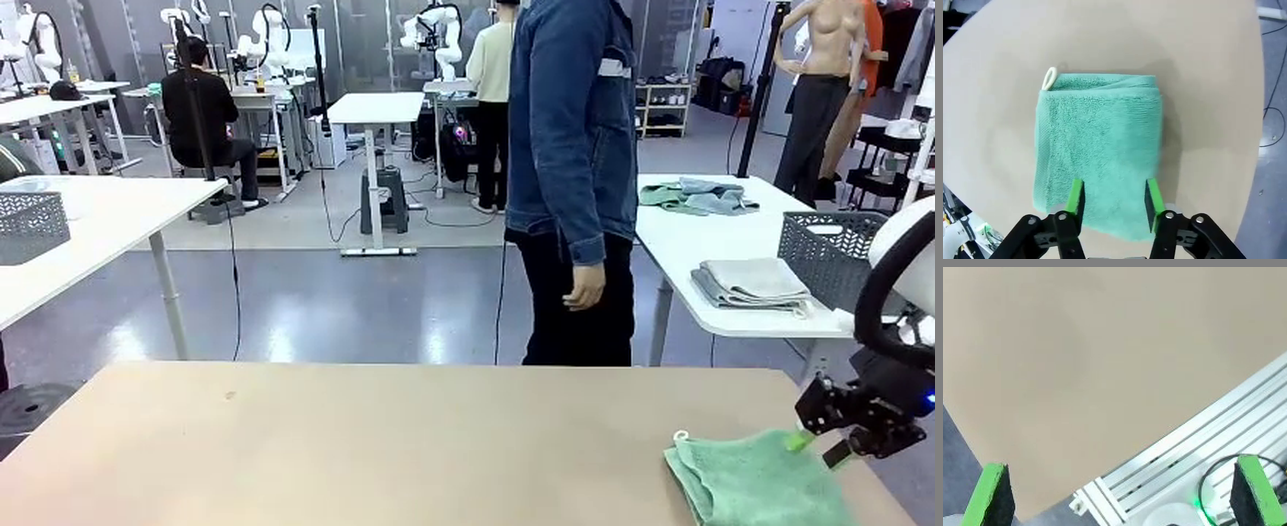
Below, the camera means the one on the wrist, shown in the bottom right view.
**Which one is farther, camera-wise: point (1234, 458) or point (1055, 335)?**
point (1234, 458)

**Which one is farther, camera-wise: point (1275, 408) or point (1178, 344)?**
point (1275, 408)

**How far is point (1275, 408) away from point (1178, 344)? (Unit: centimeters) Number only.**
29.5

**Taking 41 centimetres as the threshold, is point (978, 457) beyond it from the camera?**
Yes.

